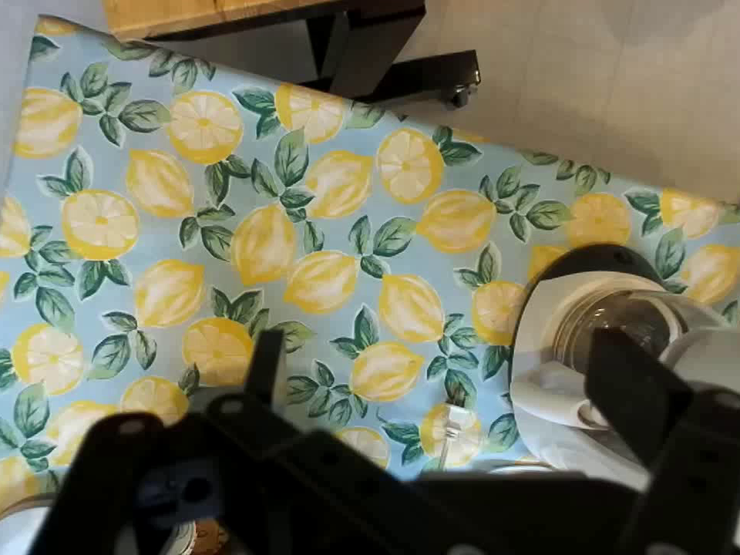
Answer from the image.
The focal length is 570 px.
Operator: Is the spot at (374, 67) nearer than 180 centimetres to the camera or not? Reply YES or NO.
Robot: YES
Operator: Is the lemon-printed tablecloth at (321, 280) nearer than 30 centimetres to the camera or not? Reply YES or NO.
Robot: NO
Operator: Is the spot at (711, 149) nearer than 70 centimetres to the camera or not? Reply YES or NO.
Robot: NO
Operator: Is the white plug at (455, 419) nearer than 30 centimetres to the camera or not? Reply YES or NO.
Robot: NO
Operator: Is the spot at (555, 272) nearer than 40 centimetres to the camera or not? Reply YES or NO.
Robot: NO
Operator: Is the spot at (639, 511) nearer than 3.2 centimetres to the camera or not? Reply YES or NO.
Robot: NO
